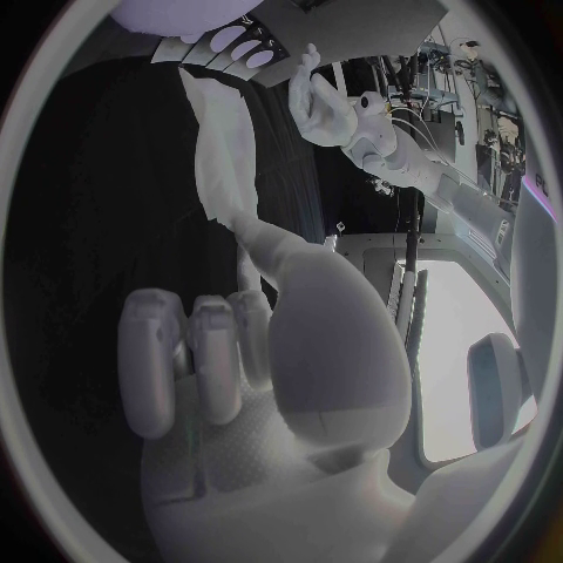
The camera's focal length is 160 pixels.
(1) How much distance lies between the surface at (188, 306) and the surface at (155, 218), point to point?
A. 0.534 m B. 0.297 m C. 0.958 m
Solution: B. 0.297 m
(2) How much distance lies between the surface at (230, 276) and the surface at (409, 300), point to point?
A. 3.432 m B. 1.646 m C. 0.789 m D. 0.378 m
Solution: C. 0.789 m
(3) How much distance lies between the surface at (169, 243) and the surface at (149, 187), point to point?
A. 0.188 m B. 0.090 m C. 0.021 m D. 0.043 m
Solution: A. 0.188 m
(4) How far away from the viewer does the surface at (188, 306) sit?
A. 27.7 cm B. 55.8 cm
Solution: B. 55.8 cm
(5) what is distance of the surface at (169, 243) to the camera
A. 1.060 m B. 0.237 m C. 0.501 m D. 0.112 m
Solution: C. 0.501 m
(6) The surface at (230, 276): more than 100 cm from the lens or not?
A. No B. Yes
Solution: A. No
